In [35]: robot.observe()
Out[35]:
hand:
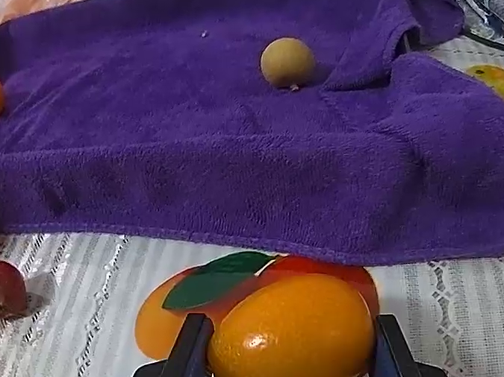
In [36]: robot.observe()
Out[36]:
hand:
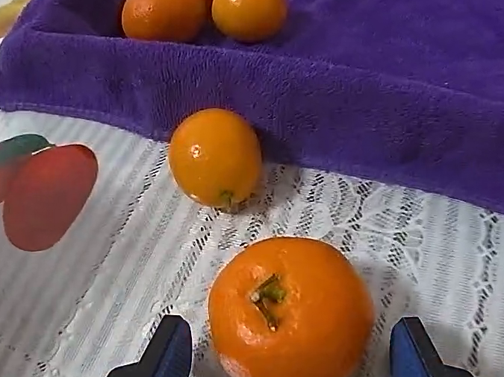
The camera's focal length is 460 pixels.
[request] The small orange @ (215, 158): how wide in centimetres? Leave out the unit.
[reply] 3.0
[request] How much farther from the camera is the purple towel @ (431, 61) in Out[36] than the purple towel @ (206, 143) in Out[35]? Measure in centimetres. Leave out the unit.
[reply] 3.4
